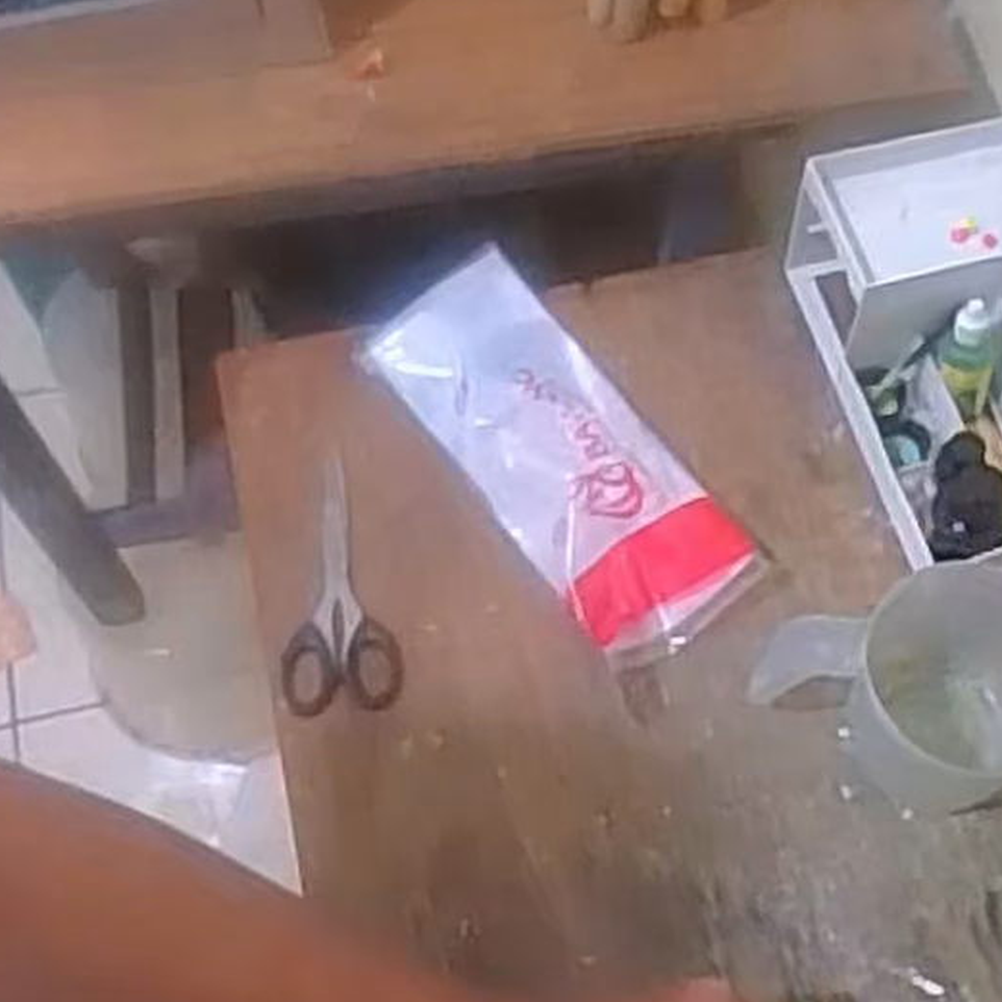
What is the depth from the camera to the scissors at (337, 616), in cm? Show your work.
Edge pixels: (330, 460), (330, 708)
Physical span parallel to the image plane ≈ 13.1 cm
Span in the image = 708 - 460 = 248 px
Focal length ≈ 1460 px
Depth = focal length × physical span / span in the image = 1460 × 13.1 / 248 = 77.1 cm
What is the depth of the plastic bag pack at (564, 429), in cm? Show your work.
Edge pixels: (416, 300), (704, 628)
Physical span parallel to the image plane ≈ 23.8 cm
Span in the image = √((704 - 416)² + (628 - 300)²) = 436 px
Depth = focal length × physical span / span in the image = 1460 × 23.8 / 436 = 79.7 cm
